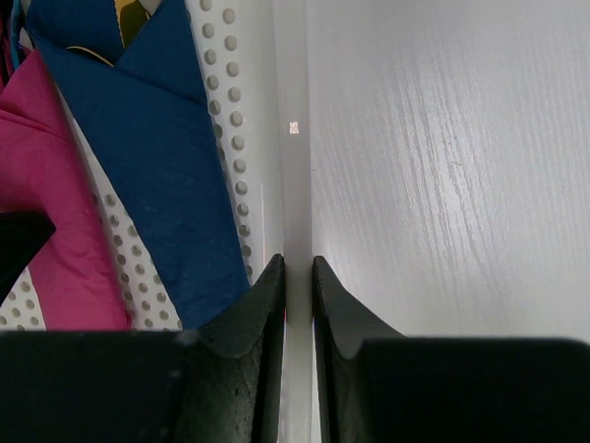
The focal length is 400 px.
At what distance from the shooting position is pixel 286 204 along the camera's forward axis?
0.680 feet

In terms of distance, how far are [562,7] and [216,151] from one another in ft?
0.567

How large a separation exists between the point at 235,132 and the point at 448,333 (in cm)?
16.4

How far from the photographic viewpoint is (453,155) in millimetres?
199

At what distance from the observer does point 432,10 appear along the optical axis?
180mm

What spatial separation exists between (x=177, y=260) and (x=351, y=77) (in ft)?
0.424

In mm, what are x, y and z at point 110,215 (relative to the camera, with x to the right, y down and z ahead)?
(-102, -3, 221)

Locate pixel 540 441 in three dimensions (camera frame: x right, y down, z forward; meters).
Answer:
(0.018, 0.016, 0.028)

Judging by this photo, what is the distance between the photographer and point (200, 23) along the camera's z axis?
18.6 cm

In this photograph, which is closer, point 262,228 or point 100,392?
point 100,392

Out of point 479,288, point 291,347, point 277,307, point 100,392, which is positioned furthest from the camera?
point 479,288

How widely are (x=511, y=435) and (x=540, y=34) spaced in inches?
8.13

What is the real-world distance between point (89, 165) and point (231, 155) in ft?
0.251

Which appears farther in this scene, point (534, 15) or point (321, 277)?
point (534, 15)

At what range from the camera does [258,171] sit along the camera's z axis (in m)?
0.210

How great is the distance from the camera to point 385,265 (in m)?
0.219

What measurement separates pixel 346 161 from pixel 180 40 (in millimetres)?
97

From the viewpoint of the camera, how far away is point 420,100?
7.57 inches

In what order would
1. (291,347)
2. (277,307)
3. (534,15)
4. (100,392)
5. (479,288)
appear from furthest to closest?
(479,288), (534,15), (291,347), (277,307), (100,392)

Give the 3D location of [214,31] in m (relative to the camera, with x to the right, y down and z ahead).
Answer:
(-0.038, -0.090, 0.188)

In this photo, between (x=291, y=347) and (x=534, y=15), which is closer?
(x=291, y=347)

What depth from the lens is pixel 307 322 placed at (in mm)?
144

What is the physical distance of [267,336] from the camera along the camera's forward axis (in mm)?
81
